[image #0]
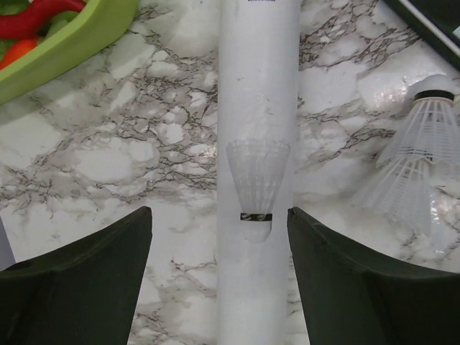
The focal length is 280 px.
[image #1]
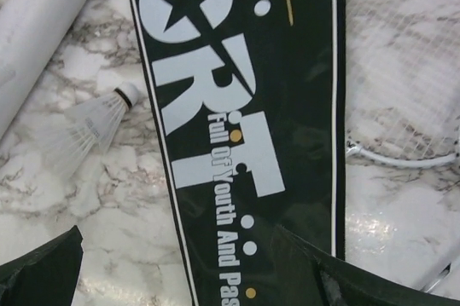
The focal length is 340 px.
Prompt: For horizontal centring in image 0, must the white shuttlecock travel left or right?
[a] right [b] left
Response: [b]

